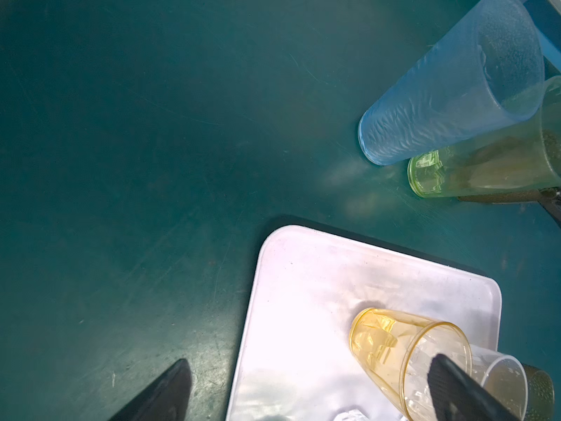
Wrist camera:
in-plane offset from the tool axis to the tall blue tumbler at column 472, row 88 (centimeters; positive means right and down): 11.1, -9.7
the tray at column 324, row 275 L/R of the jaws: right
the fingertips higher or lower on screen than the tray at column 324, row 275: lower
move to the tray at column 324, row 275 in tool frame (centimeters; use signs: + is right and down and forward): 1.9, 6.5, 14.5
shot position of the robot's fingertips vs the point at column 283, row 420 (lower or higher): higher
